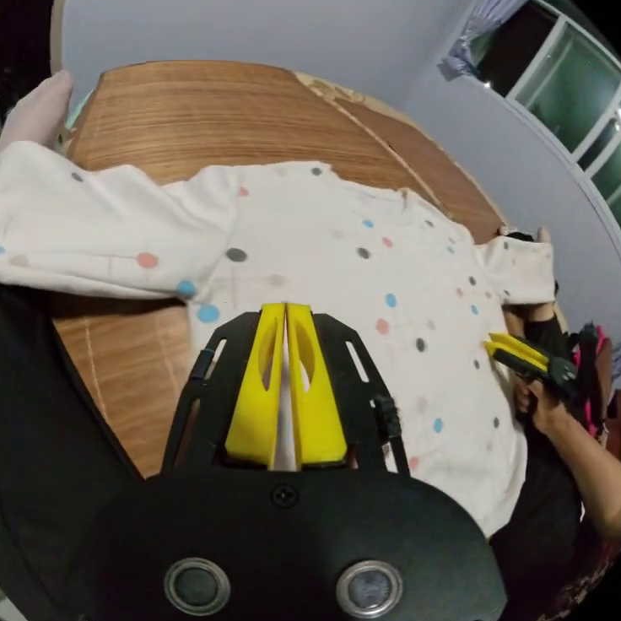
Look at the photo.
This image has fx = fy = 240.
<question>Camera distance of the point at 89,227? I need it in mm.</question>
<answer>The depth is 170 millimetres.</answer>
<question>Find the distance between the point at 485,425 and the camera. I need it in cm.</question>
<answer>I'd say 32.6 centimetres.</answer>
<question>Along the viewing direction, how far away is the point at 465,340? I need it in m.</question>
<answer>I'd estimate 0.385 metres.</answer>
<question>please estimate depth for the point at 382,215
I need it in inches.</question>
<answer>I'd say 17.2 inches.</answer>
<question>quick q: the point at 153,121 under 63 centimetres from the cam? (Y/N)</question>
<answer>Y</answer>
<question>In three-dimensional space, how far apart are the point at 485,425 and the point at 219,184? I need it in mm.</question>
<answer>Approximately 570 millimetres.</answer>
